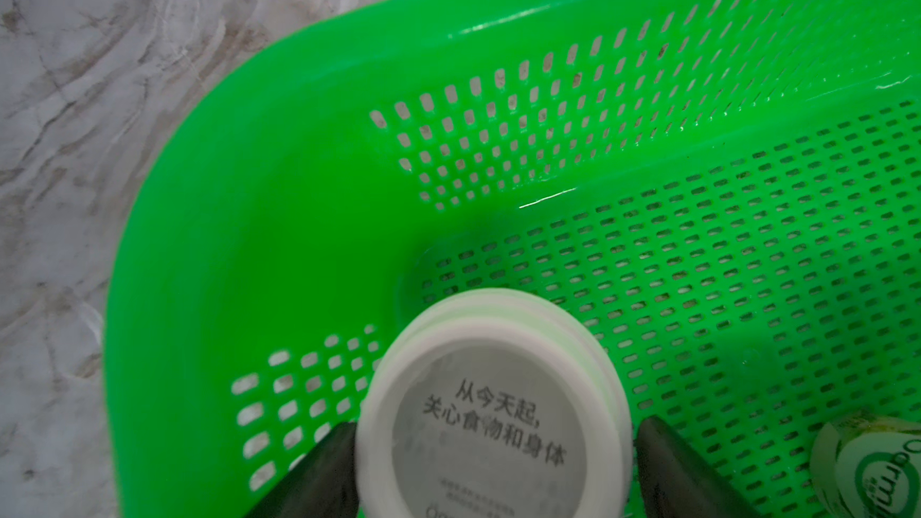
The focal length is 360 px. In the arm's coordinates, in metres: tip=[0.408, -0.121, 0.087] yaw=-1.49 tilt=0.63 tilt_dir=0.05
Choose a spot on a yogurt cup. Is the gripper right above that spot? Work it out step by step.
Yogurt cup: pixel (492, 400)
Going straight down, the gripper lands at: (500, 437)
Offset right in the picture ≈ -0.002 m
Offset up in the picture ≈ 0.012 m
Picture right, in the arm's axes = (cos(yaw), sin(yaw)) = (cos(-1.49), sin(-1.49)) = (0.081, -0.997)
Picture up, in the arm's axes = (-sin(yaw), cos(yaw)) = (0.997, 0.081)
Move = offset right * picture right + offset up * picture up = -0.002 * (0.081, -0.997) + 0.012 * (0.997, 0.081) = (0.012, 0.003) m
New position = tip + move = (0.408, -0.121) + (0.012, 0.003) = (0.420, -0.118) m
Length of the move = sqrt(0.012^2 + 0.003^2) = 0.012 m
Lined up (within 0.02 m)? 0.012 < 0.02, so yes
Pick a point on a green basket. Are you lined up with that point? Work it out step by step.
Green basket: pixel (244, 234)
Going straight down, the gripper lands at: (500, 437)
Offset right in the picture ≈ -0.066 m
Offset up in the picture ≈ 0.050 m
Picture right, in the arm's axes = (cos(yaw), sin(yaw)) = (cos(-1.49), sin(-1.49)) = (0.081, -0.997)
Picture up, in the arm's axes = (-sin(yaw), cos(yaw)) = (0.997, 0.081)
Move = offset right * picture right + offset up * picture up = -0.066 * (0.081, -0.997) + 0.050 * (0.997, 0.081) = (0.045, 0.070) m
New position = tip + move = (0.408, -0.121) + (0.045, 0.070) = (0.453, -0.051) m
Length of the move = sqrt(0.045^2 + 0.070^2) = 0.083 m
Lined up (within 0.02 m)? 0.083 >= 0.02, so no
